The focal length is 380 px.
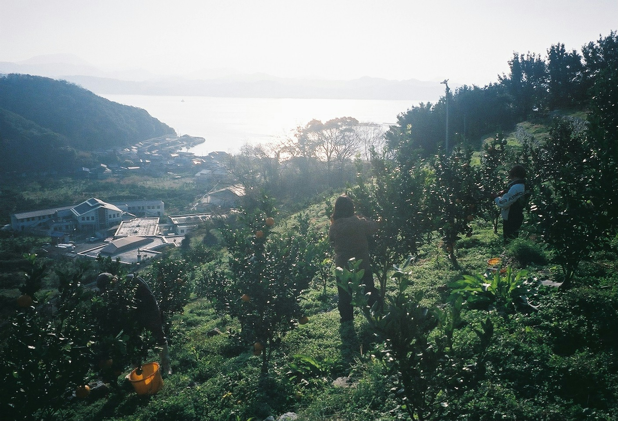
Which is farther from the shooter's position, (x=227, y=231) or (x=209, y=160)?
(x=209, y=160)

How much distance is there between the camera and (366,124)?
139 feet

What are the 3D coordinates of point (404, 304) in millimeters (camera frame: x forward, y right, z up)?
(2555, 636, -623)

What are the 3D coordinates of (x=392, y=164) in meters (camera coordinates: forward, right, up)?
(6.21, 1.35, 0.74)

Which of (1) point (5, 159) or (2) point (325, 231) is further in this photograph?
(1) point (5, 159)

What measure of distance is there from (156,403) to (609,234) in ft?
19.8

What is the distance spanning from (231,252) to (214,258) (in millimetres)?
16981

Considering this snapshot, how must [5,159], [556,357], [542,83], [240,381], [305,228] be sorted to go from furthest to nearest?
[5,159]
[542,83]
[305,228]
[240,381]
[556,357]

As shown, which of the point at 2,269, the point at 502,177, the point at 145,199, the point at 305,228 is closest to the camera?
the point at 502,177

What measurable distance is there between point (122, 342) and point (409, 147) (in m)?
4.92

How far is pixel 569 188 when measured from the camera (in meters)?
4.59

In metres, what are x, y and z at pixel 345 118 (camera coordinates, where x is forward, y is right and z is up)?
(42.06, 3.97, 10.09)

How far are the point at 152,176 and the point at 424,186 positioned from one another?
248ft

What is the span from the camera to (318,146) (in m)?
41.7

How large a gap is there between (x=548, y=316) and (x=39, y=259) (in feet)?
115

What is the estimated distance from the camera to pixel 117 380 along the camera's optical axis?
238 inches

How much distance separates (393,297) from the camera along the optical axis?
104 inches

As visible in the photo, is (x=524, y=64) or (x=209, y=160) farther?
(x=209, y=160)

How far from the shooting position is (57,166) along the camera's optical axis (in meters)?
74.9

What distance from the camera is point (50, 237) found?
45.1 meters

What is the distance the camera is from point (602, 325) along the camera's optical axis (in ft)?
12.2

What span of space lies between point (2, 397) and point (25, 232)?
174ft

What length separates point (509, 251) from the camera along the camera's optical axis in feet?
21.3
